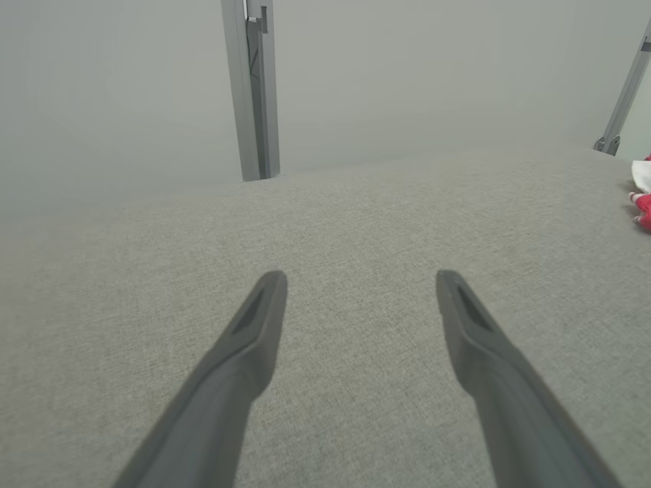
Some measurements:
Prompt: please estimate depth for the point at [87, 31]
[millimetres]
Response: 496 millimetres

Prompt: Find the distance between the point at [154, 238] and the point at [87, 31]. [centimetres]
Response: 38.9 centimetres

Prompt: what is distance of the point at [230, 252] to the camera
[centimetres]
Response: 25.0 centimetres

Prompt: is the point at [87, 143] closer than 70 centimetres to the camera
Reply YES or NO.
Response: YES

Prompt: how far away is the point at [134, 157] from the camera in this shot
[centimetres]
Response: 58.8 centimetres

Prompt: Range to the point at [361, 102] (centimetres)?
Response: 68.5 centimetres

